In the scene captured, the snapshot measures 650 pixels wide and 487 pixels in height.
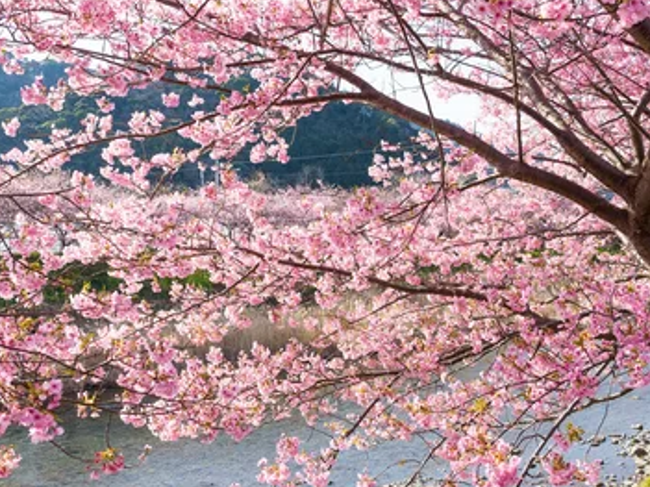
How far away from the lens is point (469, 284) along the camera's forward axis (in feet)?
16.8

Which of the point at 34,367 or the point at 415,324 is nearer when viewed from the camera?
the point at 34,367

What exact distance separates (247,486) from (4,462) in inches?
302

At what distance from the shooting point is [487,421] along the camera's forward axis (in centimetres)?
451

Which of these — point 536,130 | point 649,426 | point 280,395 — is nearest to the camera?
point 280,395

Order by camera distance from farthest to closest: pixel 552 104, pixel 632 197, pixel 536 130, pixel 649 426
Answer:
pixel 649 426 > pixel 536 130 > pixel 552 104 > pixel 632 197

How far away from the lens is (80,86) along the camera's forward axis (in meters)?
4.62

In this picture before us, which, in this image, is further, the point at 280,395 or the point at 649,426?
the point at 649,426

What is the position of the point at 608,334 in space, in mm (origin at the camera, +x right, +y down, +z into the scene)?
(1640, 525, 4019)

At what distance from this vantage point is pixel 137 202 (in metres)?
5.28

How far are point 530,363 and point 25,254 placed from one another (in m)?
3.02

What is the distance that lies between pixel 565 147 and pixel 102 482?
11.2 metres

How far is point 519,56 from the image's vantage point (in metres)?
4.42

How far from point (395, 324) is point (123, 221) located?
7.76ft

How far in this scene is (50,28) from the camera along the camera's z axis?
454 centimetres

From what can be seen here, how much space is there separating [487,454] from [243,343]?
43.7 feet

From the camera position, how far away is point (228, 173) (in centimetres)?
481

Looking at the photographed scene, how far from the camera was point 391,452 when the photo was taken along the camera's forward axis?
12412mm

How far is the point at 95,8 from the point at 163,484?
32.6ft

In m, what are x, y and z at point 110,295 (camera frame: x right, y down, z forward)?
(-1.40, 0.34, 4.92)

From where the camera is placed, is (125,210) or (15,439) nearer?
(125,210)

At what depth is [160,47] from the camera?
181 inches

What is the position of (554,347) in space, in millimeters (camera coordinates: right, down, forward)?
(1325, 598, 4035)
